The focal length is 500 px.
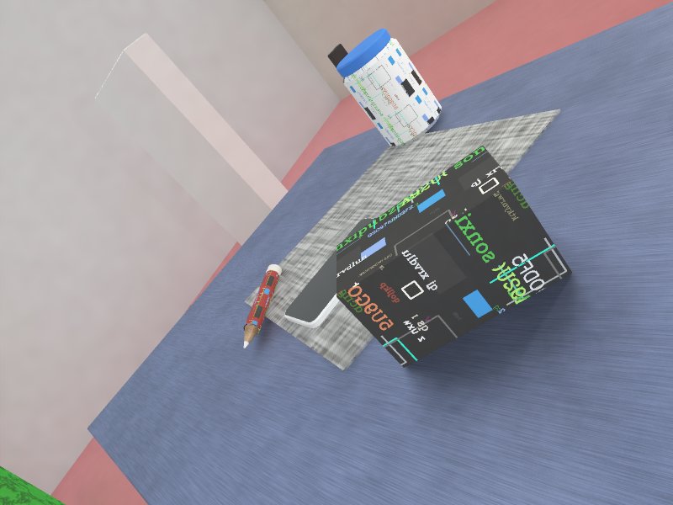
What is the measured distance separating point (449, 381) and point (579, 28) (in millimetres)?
2387

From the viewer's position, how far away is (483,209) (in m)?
0.289

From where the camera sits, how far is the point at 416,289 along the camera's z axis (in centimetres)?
31.6

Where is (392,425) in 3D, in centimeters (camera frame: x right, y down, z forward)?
(3.6, 11.0, 31.7)

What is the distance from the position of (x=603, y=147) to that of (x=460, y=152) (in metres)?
0.175

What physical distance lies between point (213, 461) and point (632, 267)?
1.150 feet

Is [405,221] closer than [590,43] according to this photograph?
Yes

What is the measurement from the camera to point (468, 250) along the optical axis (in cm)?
30.2

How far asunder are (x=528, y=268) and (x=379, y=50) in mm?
400

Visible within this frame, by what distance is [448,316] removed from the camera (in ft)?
1.070

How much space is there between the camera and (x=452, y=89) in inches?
107.12

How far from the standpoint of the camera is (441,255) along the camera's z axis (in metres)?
0.304

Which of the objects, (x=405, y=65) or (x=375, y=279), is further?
(x=405, y=65)

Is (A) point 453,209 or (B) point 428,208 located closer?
(A) point 453,209

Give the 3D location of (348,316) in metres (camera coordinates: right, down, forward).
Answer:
(0.011, 0.057, 0.446)

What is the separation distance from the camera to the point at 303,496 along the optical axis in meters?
0.323

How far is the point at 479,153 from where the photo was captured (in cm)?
33.1
